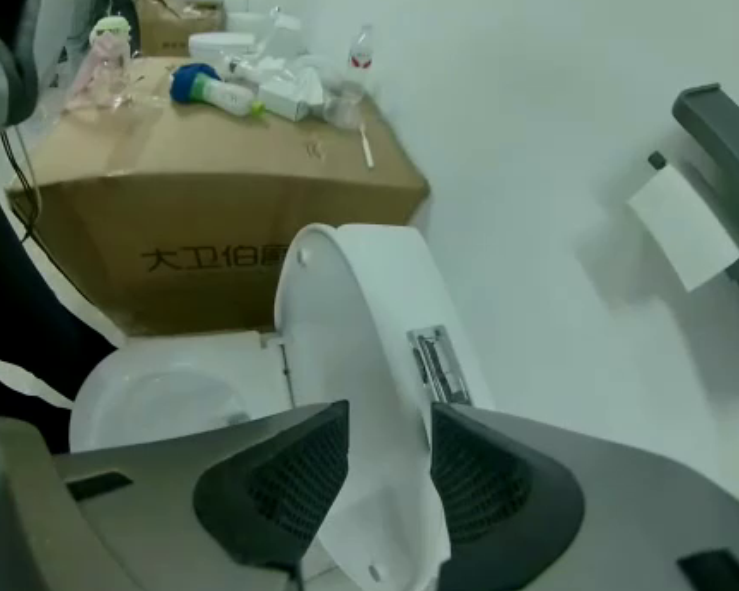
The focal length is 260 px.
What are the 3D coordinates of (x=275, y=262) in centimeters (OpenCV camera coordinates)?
(-22.9, -7.8, 60.8)

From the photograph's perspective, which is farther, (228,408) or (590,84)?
(228,408)

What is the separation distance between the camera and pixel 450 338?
240mm

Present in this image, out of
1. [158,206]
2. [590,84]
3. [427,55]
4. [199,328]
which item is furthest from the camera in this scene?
[199,328]

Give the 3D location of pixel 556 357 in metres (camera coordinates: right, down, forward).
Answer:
(0.263, 0.091, 0.311)

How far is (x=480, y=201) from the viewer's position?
41.4cm

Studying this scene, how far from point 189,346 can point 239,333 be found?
96 mm

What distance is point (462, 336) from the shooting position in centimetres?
25.0

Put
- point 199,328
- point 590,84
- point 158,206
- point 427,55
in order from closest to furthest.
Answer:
point 590,84
point 158,206
point 427,55
point 199,328

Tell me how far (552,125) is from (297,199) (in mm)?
439

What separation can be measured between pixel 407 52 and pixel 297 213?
0.55 metres

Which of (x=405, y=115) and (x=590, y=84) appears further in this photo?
(x=405, y=115)

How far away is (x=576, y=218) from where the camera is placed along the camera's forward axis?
0.883 ft

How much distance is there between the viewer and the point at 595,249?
0.829 ft

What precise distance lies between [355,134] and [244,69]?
0.34 meters

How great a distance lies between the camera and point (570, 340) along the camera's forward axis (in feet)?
0.96

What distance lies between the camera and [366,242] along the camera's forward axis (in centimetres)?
28.3

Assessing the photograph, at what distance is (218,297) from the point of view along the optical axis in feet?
2.18

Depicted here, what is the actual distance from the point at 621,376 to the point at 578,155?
28.9cm

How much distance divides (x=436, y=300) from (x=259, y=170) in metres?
0.35

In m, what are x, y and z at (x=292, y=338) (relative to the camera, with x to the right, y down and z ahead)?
(-0.138, 0.077, 0.454)

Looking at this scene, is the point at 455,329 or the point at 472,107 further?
the point at 472,107

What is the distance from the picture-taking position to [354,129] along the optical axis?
55.9 centimetres
